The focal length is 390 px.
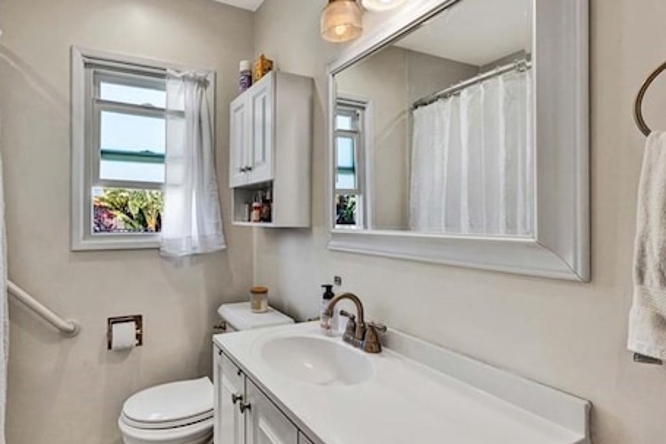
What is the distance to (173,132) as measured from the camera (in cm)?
203

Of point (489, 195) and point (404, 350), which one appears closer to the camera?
point (489, 195)

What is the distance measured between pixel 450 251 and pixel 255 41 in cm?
186

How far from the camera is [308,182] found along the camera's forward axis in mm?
1769

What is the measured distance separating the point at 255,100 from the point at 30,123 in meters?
1.10

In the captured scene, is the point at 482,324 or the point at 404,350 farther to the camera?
the point at 404,350

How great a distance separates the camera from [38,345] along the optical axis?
1734 mm

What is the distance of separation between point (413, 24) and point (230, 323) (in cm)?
156

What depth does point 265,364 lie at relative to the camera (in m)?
1.18

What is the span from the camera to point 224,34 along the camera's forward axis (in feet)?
7.28

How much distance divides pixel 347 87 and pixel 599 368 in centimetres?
117

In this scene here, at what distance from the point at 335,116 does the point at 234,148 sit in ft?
2.24

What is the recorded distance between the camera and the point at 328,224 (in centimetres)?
165

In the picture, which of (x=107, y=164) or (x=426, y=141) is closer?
(x=426, y=141)

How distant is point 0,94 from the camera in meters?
1.62

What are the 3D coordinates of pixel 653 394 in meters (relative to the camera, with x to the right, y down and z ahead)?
(0.58, 0.31, 0.79)

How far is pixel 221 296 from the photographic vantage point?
87.8 inches

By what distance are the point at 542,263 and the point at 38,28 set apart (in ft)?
7.57

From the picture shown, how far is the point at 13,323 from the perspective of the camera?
5.50 feet

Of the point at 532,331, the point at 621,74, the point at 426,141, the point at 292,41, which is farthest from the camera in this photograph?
the point at 292,41

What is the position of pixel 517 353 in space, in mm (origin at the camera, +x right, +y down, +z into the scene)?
(433, 313, 997)

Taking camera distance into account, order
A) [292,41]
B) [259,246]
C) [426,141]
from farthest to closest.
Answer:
[259,246] > [292,41] > [426,141]

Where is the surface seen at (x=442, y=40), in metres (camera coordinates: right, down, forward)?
(0.32, -0.54, 1.16)
